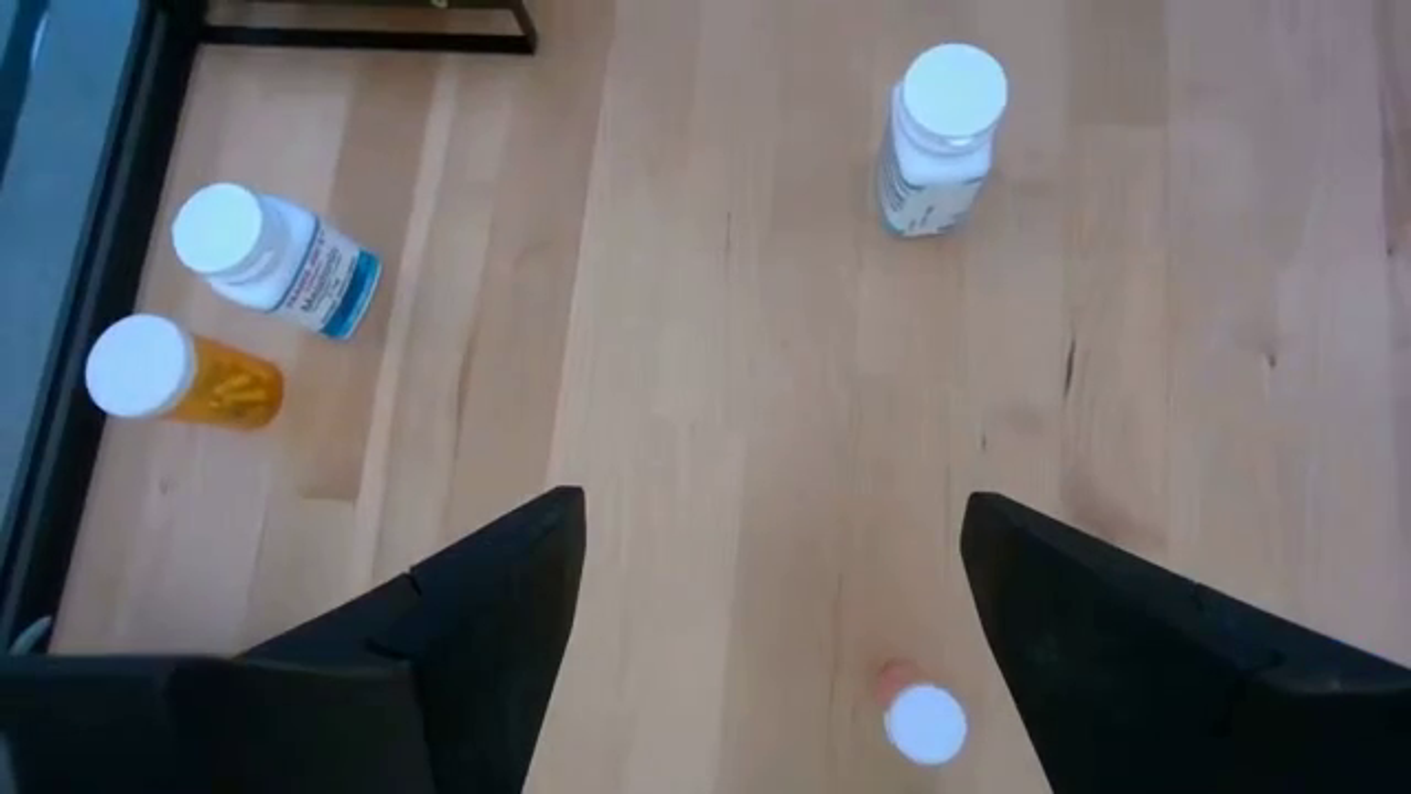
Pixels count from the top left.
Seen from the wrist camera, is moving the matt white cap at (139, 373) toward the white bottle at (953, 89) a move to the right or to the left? right
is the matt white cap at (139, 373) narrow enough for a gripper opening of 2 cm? no
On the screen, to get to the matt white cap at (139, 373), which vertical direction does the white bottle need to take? down
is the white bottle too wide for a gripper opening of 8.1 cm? no
